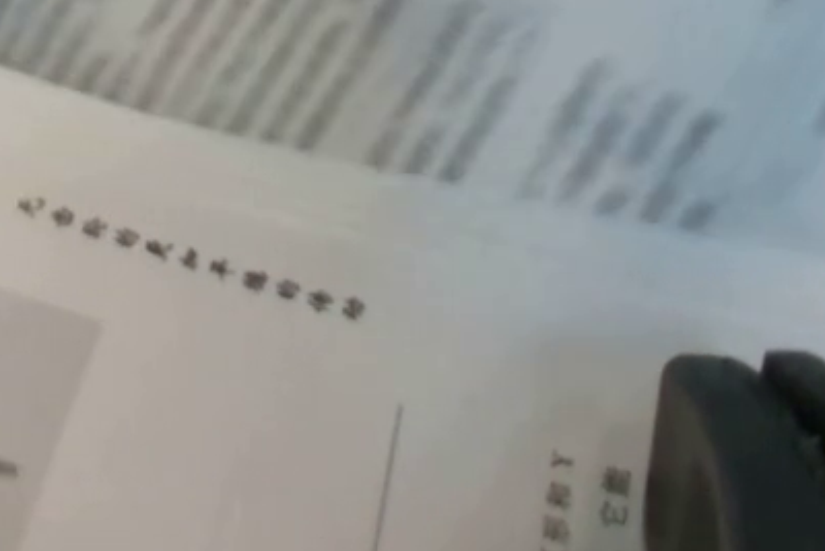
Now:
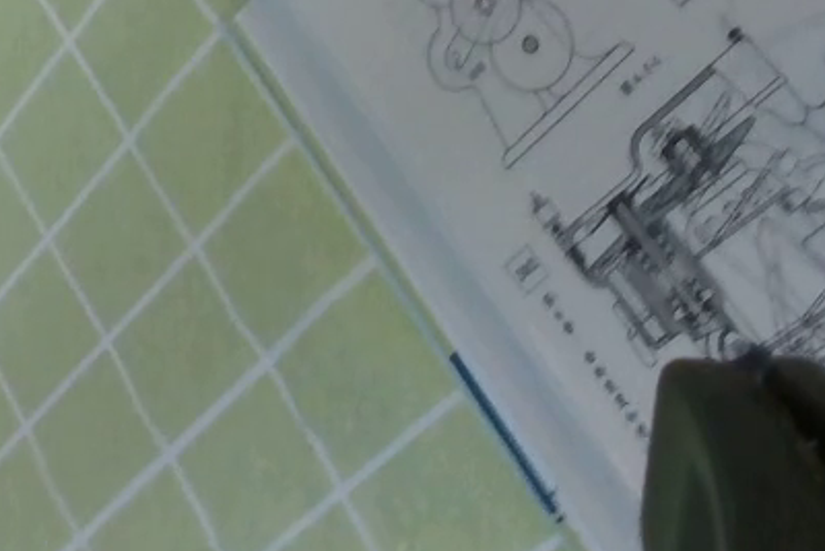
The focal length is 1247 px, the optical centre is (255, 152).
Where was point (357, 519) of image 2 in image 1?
out of view
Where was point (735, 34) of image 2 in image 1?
out of view
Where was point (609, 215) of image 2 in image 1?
out of view
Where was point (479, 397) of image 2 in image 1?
out of view
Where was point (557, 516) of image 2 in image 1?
out of view
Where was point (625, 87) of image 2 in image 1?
out of view
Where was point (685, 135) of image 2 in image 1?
out of view
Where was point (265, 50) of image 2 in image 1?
out of view
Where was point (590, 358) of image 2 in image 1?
out of view
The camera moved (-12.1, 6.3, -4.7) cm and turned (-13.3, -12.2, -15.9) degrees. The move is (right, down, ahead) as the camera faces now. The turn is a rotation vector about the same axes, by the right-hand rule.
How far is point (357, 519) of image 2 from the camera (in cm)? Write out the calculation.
Same point in image 1: out of view, so can't triangulate
Depth ≈ 34.1 cm
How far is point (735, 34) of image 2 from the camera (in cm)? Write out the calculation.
Same point in image 1: out of view, so can't triangulate
Depth ≈ 26.7 cm
